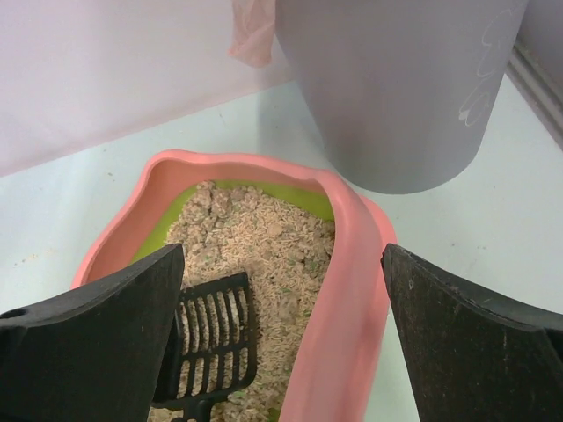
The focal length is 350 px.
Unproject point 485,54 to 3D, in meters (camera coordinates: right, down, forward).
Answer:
(0.151, -0.120, 0.257)

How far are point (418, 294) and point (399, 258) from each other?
0.066 feet

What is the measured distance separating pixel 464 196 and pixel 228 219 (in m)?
0.263

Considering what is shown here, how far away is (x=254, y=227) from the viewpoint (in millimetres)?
382

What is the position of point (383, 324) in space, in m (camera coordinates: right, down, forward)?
(0.072, 0.082, 0.252)

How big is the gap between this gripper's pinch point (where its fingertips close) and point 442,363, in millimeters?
75

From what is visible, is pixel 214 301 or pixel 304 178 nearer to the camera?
pixel 304 178

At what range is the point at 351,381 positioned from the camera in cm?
22.1

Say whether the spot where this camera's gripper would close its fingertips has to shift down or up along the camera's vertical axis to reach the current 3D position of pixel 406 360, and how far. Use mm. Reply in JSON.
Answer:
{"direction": "down", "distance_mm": 36}

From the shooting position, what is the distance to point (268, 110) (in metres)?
0.570

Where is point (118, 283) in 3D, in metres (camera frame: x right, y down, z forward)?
(-0.048, 0.020, 0.099)

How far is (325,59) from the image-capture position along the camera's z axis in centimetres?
26.8

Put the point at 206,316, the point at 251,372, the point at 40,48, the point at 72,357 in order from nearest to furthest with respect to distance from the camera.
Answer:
the point at 72,357 < the point at 251,372 < the point at 206,316 < the point at 40,48

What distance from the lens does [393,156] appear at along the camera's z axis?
352 mm

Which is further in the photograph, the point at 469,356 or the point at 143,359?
the point at 143,359

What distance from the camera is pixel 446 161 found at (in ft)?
1.188

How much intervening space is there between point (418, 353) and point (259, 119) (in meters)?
0.504

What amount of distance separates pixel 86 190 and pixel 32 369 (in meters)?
0.639

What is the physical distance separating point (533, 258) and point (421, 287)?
28.9 centimetres

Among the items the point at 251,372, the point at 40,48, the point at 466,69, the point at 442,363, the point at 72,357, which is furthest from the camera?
the point at 40,48

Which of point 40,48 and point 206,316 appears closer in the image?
point 206,316

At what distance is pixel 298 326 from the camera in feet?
1.100

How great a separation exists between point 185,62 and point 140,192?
1.054 feet

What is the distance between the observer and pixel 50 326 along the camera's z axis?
0.067 m

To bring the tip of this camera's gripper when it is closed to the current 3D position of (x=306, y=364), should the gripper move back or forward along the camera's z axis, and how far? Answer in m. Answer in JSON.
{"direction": "forward", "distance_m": 0.055}

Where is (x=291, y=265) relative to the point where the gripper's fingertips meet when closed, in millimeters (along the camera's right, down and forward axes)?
(8, 38, 211)

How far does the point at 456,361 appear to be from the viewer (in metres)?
0.087
